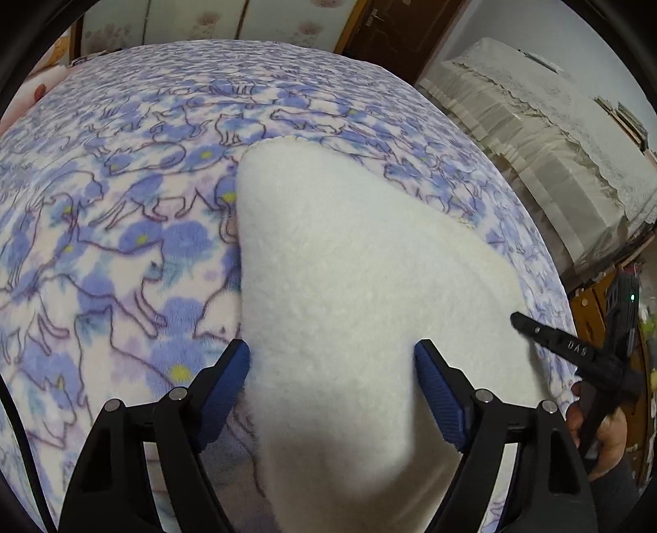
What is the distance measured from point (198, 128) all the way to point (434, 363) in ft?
1.14

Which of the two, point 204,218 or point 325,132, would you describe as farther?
point 325,132

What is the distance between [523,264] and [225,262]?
1.414 ft

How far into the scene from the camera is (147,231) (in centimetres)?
16.9

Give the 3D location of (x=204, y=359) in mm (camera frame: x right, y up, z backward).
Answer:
(-79, -52, -143)

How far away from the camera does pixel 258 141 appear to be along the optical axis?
0.854ft

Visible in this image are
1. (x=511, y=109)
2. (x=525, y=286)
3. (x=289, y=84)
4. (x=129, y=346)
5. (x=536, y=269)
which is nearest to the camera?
(x=129, y=346)

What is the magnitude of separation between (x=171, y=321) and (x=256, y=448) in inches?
3.93

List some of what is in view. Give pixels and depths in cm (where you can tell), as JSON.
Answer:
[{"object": "white fleece garment", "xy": [353, 312]}, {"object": "blanket", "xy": [123, 254], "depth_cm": 15.2}]

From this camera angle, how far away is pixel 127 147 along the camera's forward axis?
0.21 meters

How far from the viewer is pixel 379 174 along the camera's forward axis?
296 millimetres

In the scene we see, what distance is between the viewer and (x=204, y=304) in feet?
0.53

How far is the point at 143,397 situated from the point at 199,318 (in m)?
0.07

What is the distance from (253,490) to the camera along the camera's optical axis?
0.364 feet

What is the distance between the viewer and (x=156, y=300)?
5.81 inches

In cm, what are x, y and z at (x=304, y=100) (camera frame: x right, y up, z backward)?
(-4.0, 32.4, -37.7)

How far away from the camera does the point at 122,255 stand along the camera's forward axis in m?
0.15

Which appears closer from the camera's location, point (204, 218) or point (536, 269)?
point (204, 218)
